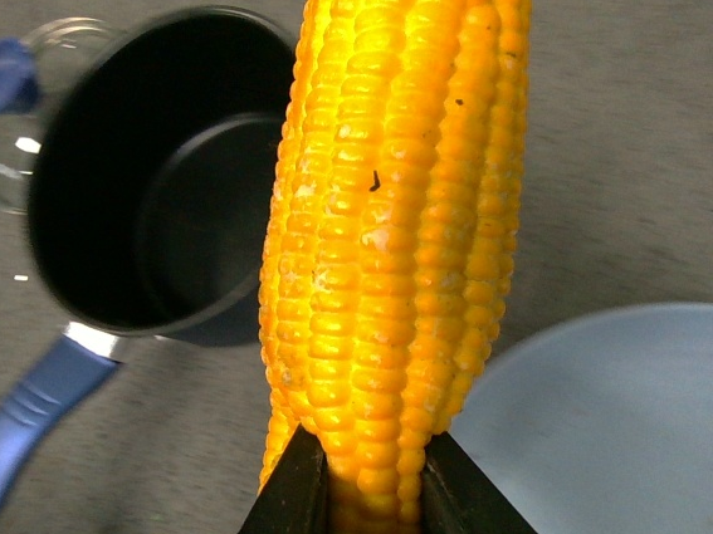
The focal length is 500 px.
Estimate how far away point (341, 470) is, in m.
0.079
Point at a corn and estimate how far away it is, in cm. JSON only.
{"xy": [387, 272], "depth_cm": 7.9}
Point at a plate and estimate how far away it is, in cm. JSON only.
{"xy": [585, 422], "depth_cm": 21.7}
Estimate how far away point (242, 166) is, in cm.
31.6
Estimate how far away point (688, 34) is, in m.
0.247
